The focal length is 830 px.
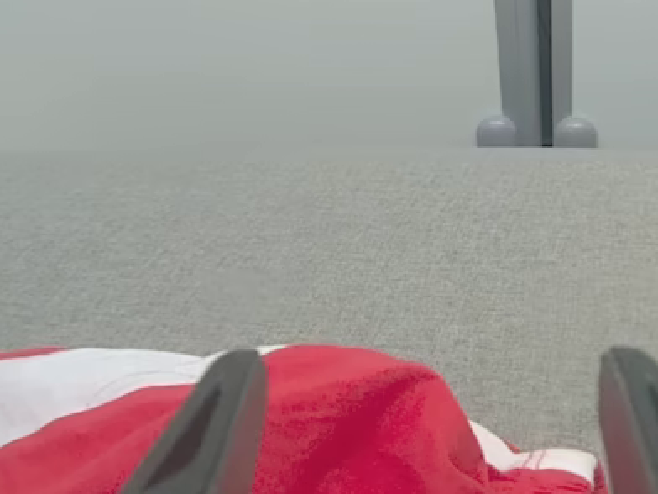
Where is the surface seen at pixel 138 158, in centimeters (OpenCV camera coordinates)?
(-11.4, -5.2, 51.7)

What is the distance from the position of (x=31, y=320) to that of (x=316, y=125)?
1.696 ft

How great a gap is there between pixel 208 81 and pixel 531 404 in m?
0.66

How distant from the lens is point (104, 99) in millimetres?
915

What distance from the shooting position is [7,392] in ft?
0.79

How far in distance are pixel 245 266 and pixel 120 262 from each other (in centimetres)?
6.3

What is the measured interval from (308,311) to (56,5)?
65.6cm

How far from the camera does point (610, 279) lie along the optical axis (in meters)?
0.31

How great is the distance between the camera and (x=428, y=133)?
0.81 meters

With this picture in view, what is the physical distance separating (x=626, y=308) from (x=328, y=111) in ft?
1.86

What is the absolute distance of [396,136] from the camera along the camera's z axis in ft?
2.67

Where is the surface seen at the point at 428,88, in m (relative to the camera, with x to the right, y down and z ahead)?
(0.093, -0.147, 0.779)

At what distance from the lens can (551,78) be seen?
2.425 feet

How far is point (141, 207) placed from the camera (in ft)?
1.45

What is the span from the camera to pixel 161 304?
350 millimetres

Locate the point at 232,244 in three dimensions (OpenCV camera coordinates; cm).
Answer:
(-4.4, -0.1, 38.5)

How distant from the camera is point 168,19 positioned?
2.731 feet

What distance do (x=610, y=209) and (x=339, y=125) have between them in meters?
0.49
